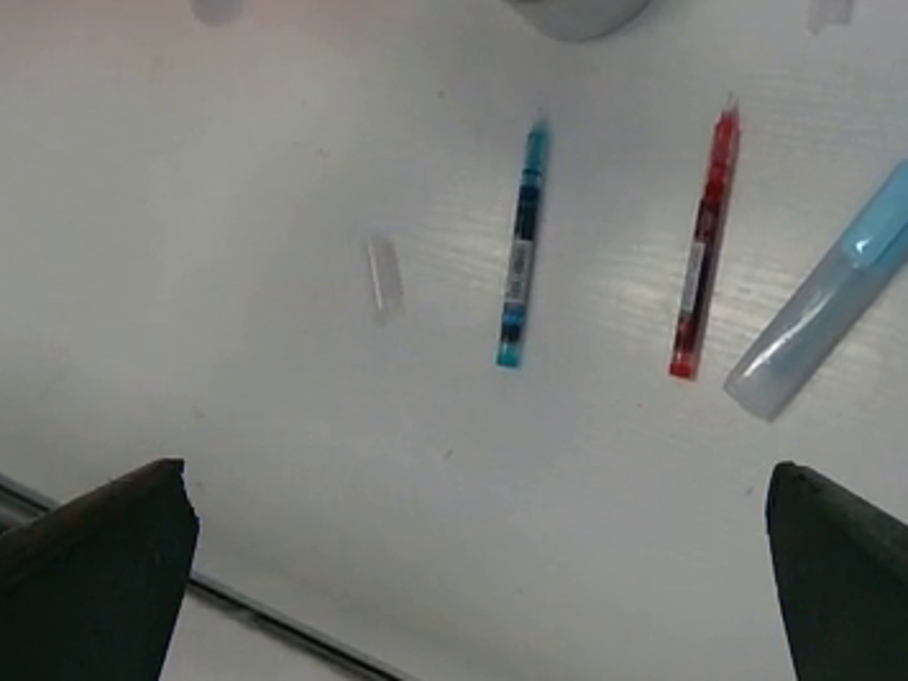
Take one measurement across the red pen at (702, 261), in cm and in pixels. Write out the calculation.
True size ≈ 12.1 cm
Opposite edges: (681, 378), (733, 101)
Size in pixels = √((733 - 681)² + (378 - 101)²) = 282 px
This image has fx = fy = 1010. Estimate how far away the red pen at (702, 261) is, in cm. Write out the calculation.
Depth = focal length · true size / size in pixels = 1010 · 12.1 / 282 = 43.3 cm
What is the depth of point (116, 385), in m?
0.594
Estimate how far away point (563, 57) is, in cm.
47.4
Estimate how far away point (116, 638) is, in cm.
12.1
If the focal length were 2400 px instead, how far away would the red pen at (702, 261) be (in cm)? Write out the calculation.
Depth = focal length · true size / size in pixels = 2400 · 12.1 / 282 = 103.0 cm
